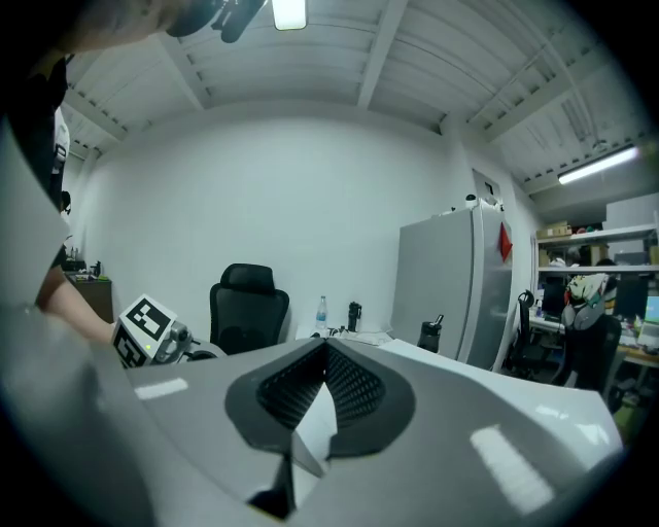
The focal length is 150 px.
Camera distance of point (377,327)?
Around 106.3 centimeters.

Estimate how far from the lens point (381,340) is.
That's 87.6 centimeters.

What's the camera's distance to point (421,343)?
Roughly 47.2 centimeters.

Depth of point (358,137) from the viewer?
110.5 centimeters, roughly.

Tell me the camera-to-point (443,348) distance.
I'd estimate 56.6 centimeters.

